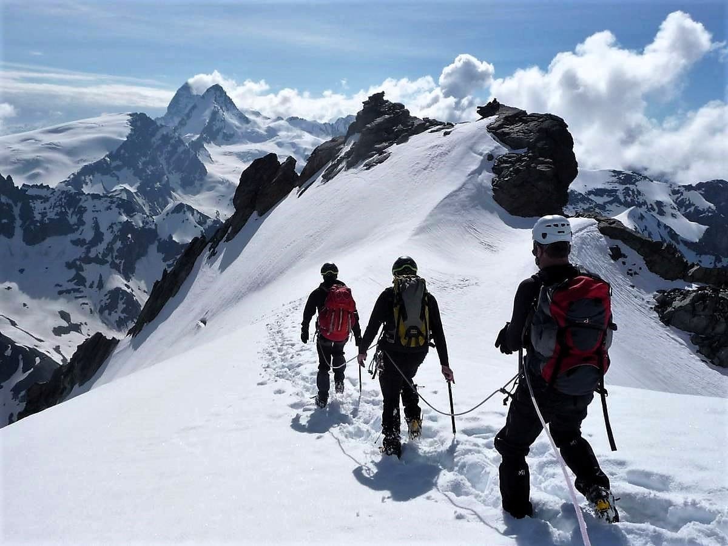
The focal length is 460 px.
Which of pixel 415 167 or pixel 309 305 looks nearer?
pixel 309 305

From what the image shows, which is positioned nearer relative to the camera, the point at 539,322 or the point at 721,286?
the point at 539,322

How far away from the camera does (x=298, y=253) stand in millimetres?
46281

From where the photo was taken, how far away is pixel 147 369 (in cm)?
2177

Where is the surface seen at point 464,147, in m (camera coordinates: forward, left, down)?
(50.66, -10.99, -13.78)

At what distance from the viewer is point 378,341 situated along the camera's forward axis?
7.93 meters

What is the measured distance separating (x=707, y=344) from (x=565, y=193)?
2179cm

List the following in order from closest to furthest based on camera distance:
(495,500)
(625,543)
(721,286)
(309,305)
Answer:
(625,543), (495,500), (309,305), (721,286)

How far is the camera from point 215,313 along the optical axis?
46562 mm

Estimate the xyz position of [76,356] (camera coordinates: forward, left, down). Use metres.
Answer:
(71.25, 44.33, 12.85)

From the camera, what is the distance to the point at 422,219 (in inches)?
1449

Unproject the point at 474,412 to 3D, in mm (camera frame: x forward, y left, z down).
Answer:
(8281, -1971, 2492)

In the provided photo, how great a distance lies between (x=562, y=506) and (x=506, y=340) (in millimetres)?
2059

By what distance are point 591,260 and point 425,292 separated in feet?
88.5

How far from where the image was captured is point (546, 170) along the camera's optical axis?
145ft

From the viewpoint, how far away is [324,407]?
9.90 metres

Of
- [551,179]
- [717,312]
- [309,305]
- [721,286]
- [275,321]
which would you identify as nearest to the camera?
[309,305]

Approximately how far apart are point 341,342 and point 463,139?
46425 millimetres

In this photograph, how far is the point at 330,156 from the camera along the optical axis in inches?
2926

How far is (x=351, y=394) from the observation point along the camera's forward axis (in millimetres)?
10320

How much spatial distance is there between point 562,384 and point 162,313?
6637cm

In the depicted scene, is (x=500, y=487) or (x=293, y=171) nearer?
(x=500, y=487)

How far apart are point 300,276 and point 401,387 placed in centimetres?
2940
